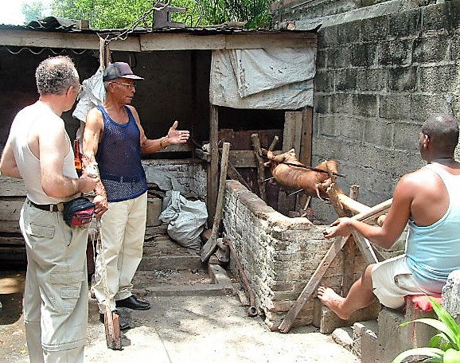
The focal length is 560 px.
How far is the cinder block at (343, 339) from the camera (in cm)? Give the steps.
Endpoints: (349, 328), (349, 351)
Real size: about 19.4 cm
Size in the image = 351 - 328 = 23 px
Depth = focal length * real size / size in the image = 560 * 19.4 / 23 = 472.3 cm
